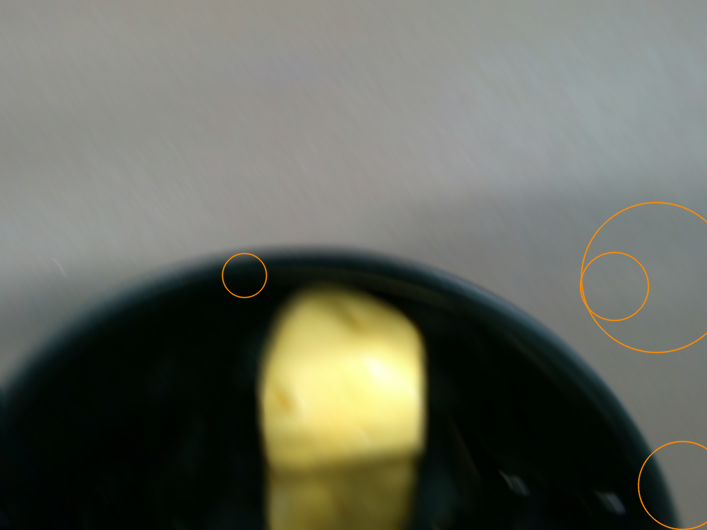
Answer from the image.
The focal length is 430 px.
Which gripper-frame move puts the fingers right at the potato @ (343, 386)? 0.3 inches right, 1.2 inches up, 1.5 inches back
